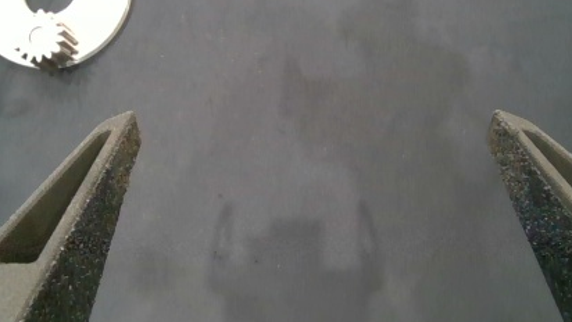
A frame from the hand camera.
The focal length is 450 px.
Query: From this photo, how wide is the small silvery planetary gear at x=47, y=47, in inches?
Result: around 1.5 in
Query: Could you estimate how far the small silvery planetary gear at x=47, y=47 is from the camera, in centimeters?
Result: around 34.8 cm
